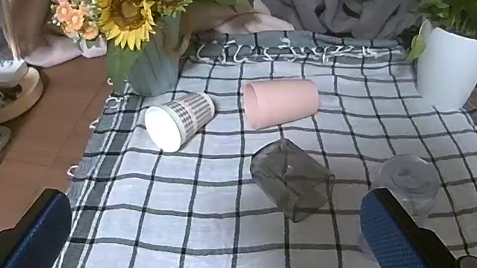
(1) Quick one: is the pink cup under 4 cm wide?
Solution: no
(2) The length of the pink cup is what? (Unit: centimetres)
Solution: 12.0
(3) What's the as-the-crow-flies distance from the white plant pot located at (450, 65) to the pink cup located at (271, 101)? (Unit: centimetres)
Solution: 31.6
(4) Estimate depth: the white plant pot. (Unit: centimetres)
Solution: 49.6
